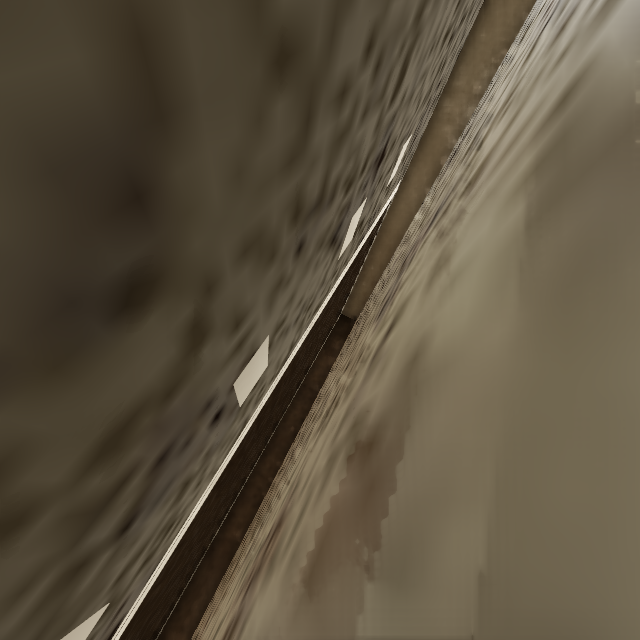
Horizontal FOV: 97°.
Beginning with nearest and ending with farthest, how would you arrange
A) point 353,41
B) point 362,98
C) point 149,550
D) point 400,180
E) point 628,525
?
point 628,525 → point 353,41 → point 362,98 → point 149,550 → point 400,180

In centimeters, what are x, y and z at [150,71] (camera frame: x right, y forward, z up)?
(-4.1, 6.9, 6.1)

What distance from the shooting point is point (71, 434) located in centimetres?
10.5

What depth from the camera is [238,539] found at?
3.659 feet

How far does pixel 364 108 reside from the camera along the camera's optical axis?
0.759ft

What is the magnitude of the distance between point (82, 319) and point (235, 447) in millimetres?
455

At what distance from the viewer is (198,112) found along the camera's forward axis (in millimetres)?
87

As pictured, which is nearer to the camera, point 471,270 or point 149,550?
point 471,270

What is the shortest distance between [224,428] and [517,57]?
1.867ft

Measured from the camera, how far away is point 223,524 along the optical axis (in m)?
1.131

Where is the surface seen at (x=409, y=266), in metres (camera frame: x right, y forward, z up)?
(0.097, 0.306, 0.058)

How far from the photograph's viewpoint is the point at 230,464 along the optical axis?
523 millimetres

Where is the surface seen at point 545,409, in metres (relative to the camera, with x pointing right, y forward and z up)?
(0.030, 0.038, -0.012)

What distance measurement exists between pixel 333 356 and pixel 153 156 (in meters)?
1.531

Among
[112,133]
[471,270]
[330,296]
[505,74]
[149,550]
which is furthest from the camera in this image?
[330,296]

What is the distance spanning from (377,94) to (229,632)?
441mm

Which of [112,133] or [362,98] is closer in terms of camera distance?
[112,133]

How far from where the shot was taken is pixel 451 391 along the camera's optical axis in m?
0.066

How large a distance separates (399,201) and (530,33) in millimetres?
710

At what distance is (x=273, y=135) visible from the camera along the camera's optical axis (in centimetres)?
13.1

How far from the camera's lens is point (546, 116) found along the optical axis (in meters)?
0.105

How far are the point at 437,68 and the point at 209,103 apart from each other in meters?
0.585

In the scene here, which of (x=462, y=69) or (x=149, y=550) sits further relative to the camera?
(x=462, y=69)
